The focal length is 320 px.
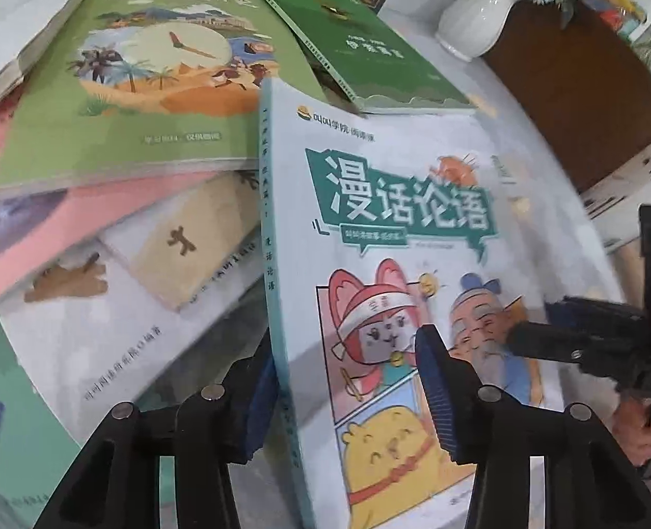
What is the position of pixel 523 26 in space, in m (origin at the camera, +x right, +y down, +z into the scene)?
(0.343, -0.423, 0.366)

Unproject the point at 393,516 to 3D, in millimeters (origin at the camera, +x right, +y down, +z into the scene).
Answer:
(26, 110, 104)

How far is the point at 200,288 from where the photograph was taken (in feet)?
0.362

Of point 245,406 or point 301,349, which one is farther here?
point 301,349

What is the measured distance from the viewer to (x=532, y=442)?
0.061 m

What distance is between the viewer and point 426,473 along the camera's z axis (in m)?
0.117

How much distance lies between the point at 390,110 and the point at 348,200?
0.086 metres

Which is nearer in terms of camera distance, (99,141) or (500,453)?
(500,453)

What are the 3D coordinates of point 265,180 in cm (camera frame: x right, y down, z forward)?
(-2.3, -3.2, 11.8)

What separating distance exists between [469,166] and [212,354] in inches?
7.90

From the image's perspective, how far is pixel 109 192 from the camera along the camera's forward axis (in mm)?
99

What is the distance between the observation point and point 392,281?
0.140m

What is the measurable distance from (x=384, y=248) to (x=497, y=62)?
0.551 meters

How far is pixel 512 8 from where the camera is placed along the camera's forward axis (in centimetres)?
36.3

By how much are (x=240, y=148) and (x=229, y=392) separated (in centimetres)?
9.3

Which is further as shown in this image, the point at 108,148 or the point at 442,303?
the point at 442,303

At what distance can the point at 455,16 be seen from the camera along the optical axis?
0.339 metres

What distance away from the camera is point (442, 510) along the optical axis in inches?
4.36

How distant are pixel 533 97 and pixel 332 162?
50.3cm

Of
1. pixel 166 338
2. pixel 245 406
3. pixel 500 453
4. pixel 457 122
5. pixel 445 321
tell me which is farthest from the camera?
pixel 457 122

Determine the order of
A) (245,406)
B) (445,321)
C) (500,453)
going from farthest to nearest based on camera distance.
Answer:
(445,321) → (245,406) → (500,453)

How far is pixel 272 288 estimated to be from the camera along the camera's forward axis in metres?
0.112

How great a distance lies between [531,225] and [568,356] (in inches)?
6.13
